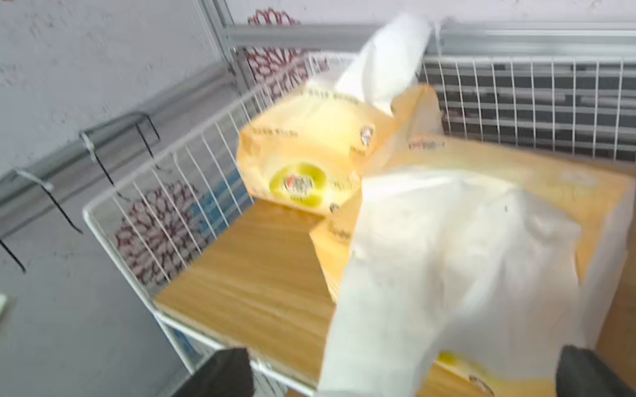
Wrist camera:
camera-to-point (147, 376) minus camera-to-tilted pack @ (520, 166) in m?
0.686
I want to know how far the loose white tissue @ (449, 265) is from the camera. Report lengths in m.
0.155
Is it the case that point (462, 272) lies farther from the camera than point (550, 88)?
No
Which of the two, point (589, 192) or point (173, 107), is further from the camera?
point (173, 107)
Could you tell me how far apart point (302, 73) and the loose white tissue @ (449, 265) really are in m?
0.641
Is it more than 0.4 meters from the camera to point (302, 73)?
Yes
